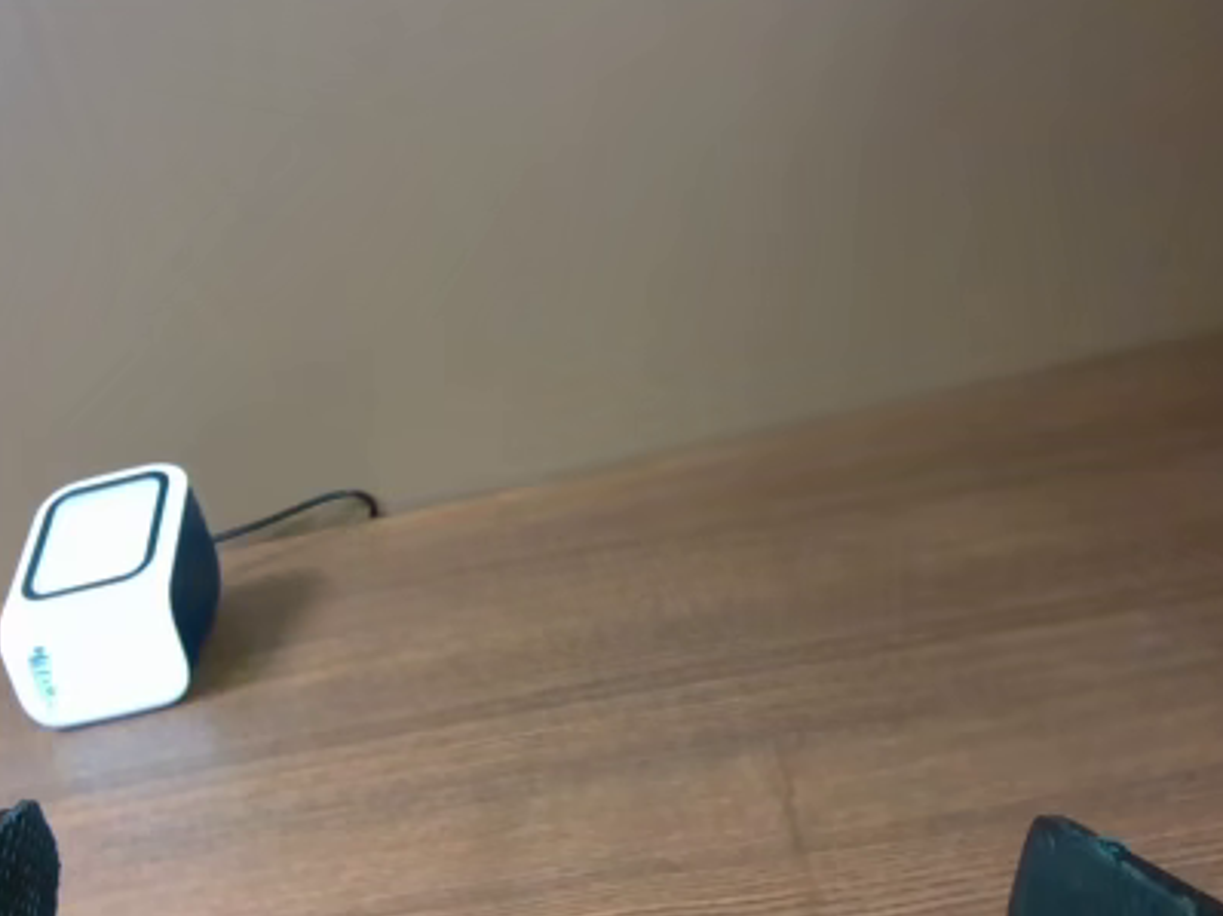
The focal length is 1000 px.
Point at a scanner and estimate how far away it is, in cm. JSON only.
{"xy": [111, 595], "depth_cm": 48.1}
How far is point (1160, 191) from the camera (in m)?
0.570
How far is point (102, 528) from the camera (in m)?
0.522
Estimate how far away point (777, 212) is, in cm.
56.9
